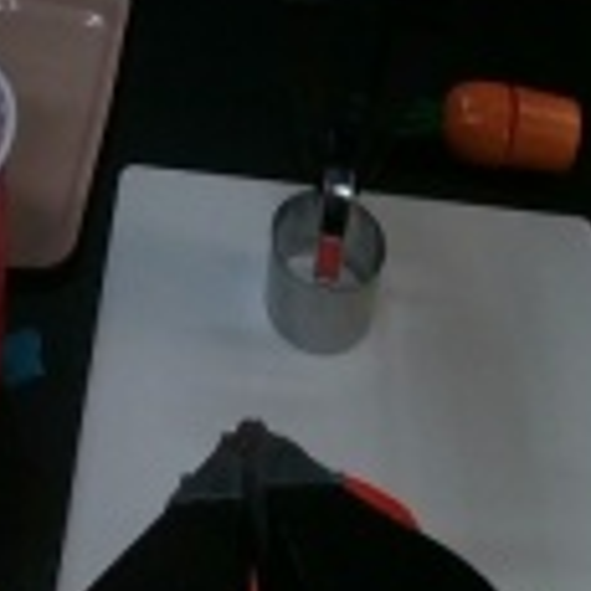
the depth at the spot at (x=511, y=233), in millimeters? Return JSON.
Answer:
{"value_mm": 473}
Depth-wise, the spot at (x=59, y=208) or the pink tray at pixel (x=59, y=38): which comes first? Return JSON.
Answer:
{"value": "spot at (x=59, y=208)"}
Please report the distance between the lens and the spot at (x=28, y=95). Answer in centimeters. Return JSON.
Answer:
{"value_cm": 48.9}
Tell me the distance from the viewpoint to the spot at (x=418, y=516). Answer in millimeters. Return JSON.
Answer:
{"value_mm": 359}
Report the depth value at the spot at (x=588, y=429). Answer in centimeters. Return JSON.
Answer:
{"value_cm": 40.1}
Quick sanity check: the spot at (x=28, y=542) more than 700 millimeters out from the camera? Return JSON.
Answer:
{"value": false}
